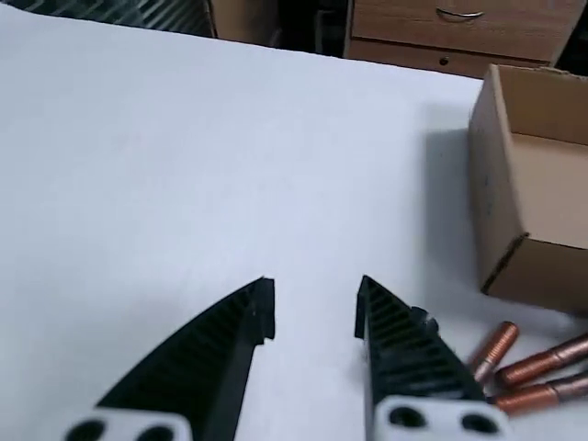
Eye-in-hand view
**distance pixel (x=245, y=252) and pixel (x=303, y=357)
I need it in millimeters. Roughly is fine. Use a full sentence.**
From pixel (x=245, y=252) to pixel (x=303, y=357) it is 71 mm.

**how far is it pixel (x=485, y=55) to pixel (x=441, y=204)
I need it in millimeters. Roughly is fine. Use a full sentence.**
The distance of pixel (x=485, y=55) from pixel (x=441, y=204) is about 1007 mm.

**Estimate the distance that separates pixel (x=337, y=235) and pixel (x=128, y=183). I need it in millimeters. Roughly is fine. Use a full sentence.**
The real-world distance between pixel (x=337, y=235) and pixel (x=128, y=183) is approximately 143 mm.

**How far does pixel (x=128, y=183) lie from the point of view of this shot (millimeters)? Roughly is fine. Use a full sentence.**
The camera is separated from pixel (x=128, y=183) by 277 mm.

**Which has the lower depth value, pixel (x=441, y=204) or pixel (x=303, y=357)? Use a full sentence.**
Comparing pixel (x=441, y=204) and pixel (x=303, y=357), the smaller distance from the camera belongs to pixel (x=303, y=357).

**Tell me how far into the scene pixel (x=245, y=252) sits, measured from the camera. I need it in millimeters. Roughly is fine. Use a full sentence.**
From the lens, pixel (x=245, y=252) is about 241 mm away.

